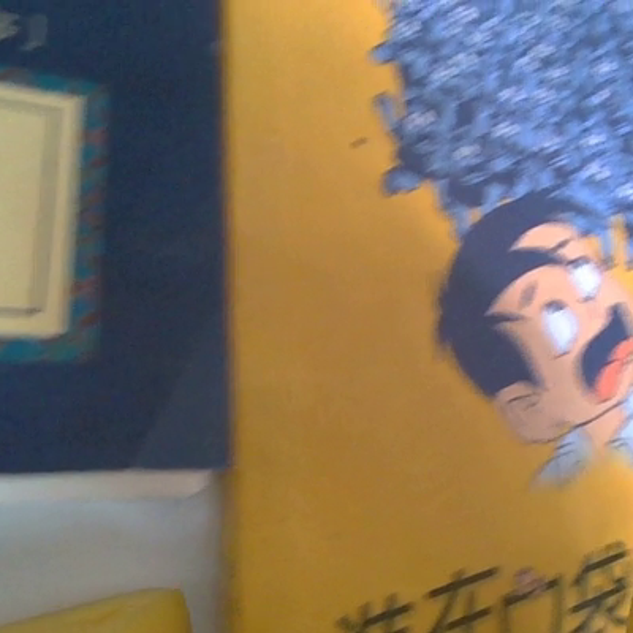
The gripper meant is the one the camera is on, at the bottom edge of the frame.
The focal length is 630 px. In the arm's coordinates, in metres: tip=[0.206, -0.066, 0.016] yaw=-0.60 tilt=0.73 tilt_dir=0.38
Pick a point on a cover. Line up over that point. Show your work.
Cover: at (418, 477)
Spot straight below the gripper: (404, 609)
Gap right in the picture ≈ 0.002 m
Gap up in the picture ≈ 0.020 m
Picture right, in the arm's axes = (cos(yaw), sin(yaw)) = (cos(-0.60), sin(-0.60)) = (0.825, -0.565)
Picture up, in the arm's axes = (-sin(yaw), cos(yaw)) = (0.565, 0.825)
Move = gap right × picture right + gap up × picture up = 0.002 × (0.825, -0.565) + 0.020 × (0.565, 0.825) = (0.013, 0.015) m
New position = tip + move = (0.206, -0.066) + (0.013, 0.015) = (0.219, -0.051) m
Distance to move = √(0.013² + 0.015²) = 0.01985 m
Already lined up (within 0.02 m)? 0.01985 < 0.02, so yes
